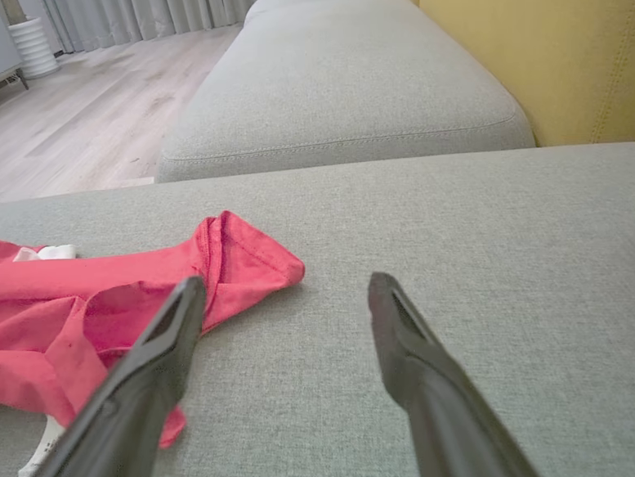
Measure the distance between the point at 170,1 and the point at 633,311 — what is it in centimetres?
382.9

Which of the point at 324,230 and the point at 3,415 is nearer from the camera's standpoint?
the point at 3,415

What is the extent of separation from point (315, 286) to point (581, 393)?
5.84 inches

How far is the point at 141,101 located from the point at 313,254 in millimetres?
2020

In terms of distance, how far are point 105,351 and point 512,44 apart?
0.725 m

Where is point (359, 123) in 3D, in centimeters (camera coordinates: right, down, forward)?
(5.7, -15.7, 56.5)

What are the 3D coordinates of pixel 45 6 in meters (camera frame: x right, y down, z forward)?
(-2.273, -1.953, 3.188)

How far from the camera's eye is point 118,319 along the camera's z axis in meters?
0.213

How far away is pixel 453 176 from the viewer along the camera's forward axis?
14.67 inches

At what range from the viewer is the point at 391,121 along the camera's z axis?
0.561 metres

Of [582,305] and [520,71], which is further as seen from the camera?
[520,71]

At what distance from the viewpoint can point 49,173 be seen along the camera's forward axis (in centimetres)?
141.3

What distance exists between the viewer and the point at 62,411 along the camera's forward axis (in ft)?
0.609

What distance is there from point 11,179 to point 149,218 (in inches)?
57.26

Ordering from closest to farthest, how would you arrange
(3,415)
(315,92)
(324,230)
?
(3,415) < (324,230) < (315,92)

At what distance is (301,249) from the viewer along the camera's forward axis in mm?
294

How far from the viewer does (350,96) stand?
23.90 inches

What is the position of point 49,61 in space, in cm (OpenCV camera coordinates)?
(-196.3, -130.2, 280.2)

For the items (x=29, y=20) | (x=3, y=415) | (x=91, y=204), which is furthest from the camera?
(x=29, y=20)

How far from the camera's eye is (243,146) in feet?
1.871

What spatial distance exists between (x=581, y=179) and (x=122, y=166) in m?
1.394

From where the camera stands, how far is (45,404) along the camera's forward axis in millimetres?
192

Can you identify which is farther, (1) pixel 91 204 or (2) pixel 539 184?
(1) pixel 91 204
